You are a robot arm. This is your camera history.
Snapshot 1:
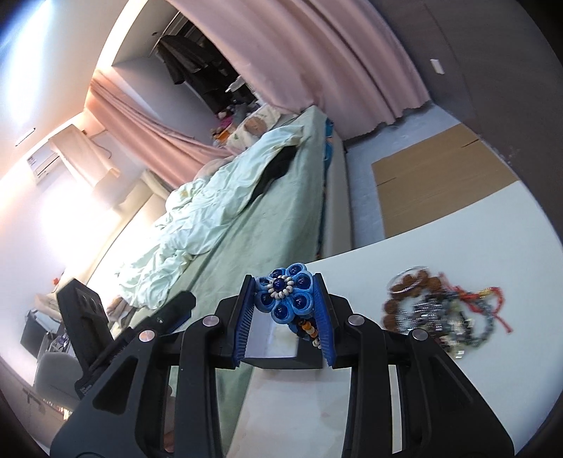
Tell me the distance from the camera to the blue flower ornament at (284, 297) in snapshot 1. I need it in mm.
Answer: I'd say 109 mm.
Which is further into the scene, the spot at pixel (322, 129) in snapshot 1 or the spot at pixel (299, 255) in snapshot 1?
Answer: Looks like the spot at pixel (322, 129) in snapshot 1.
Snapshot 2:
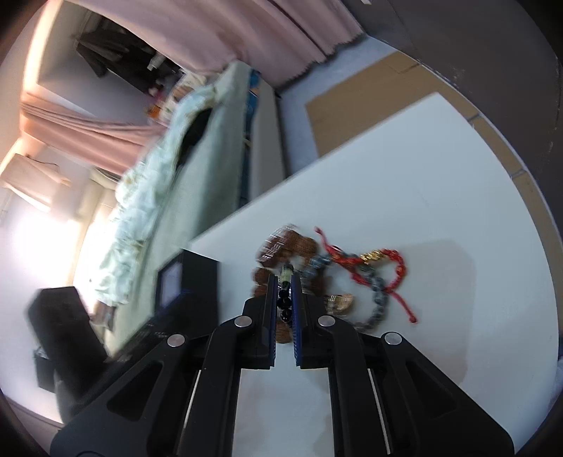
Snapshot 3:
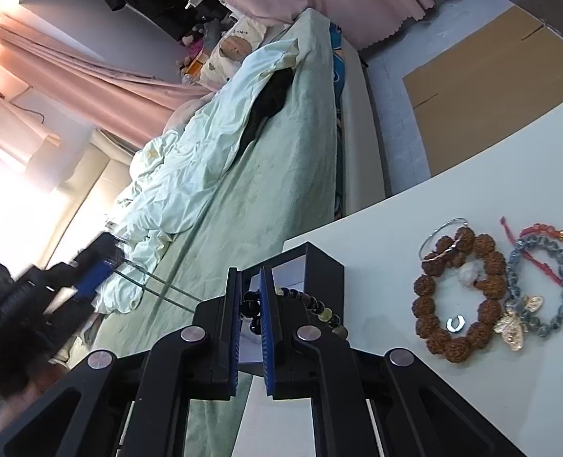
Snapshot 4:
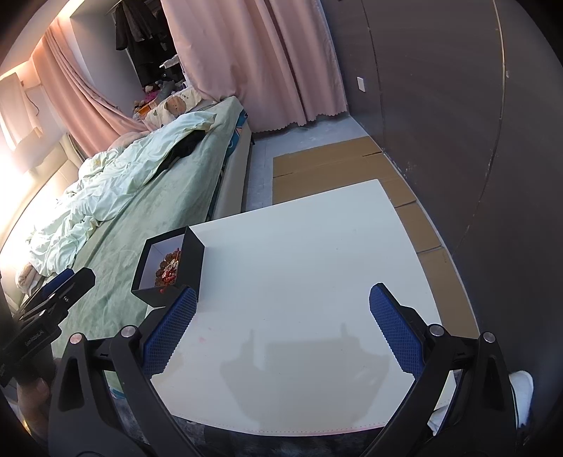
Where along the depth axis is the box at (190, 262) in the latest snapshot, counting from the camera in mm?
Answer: Roughly 326 mm.
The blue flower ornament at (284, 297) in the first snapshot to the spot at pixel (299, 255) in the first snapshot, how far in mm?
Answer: About 401 mm, straight-line.
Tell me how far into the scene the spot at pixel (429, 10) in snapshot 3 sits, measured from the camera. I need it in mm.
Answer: Maybe 1172 mm.
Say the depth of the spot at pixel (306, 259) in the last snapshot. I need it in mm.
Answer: Its depth is about 307 mm.
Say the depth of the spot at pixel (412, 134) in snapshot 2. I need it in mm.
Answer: About 159 mm from the camera.
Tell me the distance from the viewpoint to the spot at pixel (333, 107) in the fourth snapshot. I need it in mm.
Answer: It's about 1501 mm away.
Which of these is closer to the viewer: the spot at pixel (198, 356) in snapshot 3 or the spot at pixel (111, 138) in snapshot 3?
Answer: The spot at pixel (198, 356) in snapshot 3 is nearer the lens.
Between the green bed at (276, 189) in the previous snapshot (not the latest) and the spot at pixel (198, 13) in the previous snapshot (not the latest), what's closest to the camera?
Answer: That's the green bed at (276, 189) in the previous snapshot (not the latest).
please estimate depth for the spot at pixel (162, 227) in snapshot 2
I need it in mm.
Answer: It's about 619 mm away.
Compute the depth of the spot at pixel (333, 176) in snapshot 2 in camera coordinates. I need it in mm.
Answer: Approximately 211 mm.
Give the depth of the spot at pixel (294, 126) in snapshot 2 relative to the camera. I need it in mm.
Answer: Close to 1156 mm.
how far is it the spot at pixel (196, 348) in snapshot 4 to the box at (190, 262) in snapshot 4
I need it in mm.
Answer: The distance is about 138 mm.
